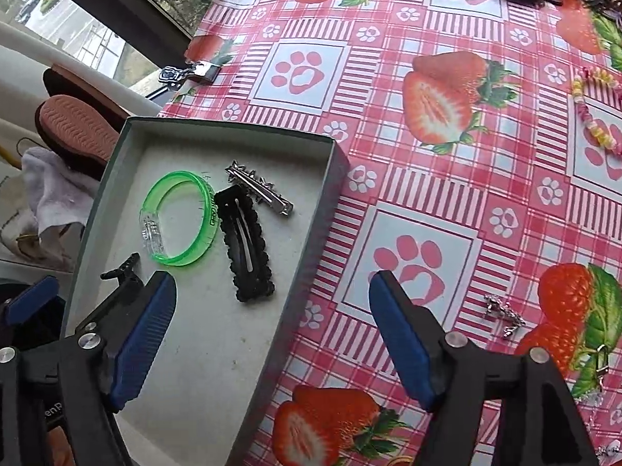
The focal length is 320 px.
(1) How far into the scene is the metal clamp, counting from the camera (cm)?
Solution: The depth is 31.0 cm.
(2) How far into the scene is the strawberry tablecloth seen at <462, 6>, counting from the camera (cm)?
Solution: The depth is 19.7 cm.
(3) How far into the scene is the black snap clip seen at <246, 247>, counting from the camera (cm)?
Solution: The depth is 21.6 cm.
(4) How far into the scene is the silver clip seen at <259, 188>, counting from the camera (cm)?
Solution: The depth is 21.9 cm.
